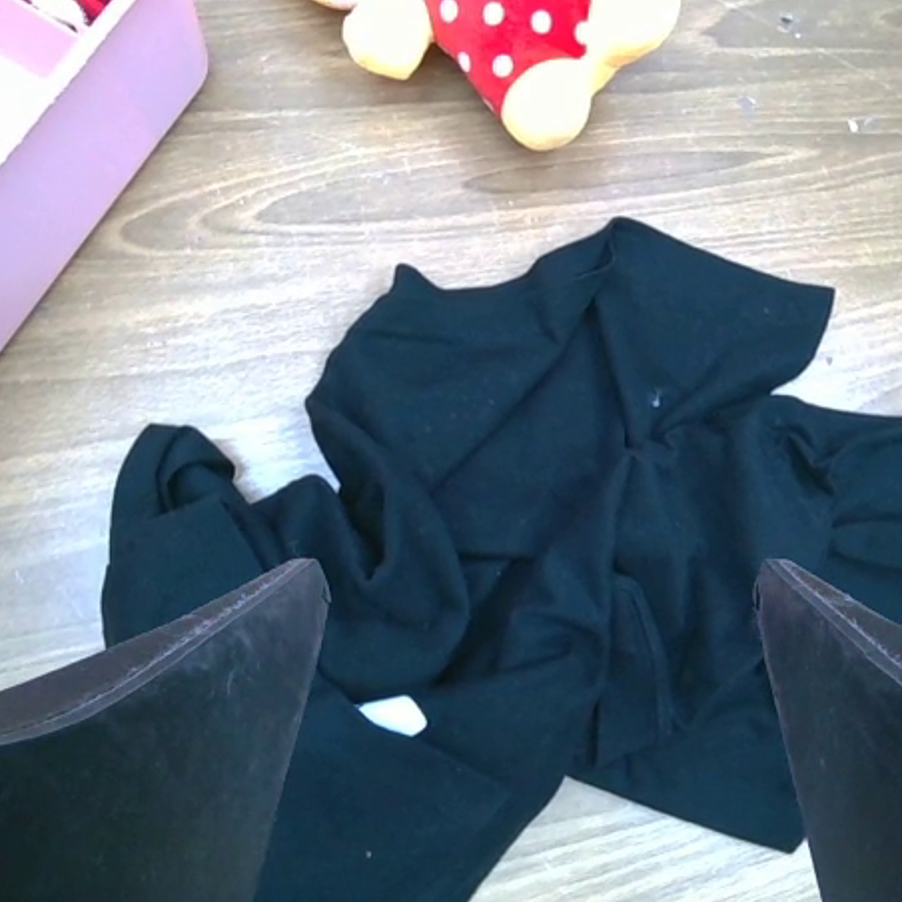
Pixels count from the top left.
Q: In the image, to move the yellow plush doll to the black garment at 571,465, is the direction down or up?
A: Down
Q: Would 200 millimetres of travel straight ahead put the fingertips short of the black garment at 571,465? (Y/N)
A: N
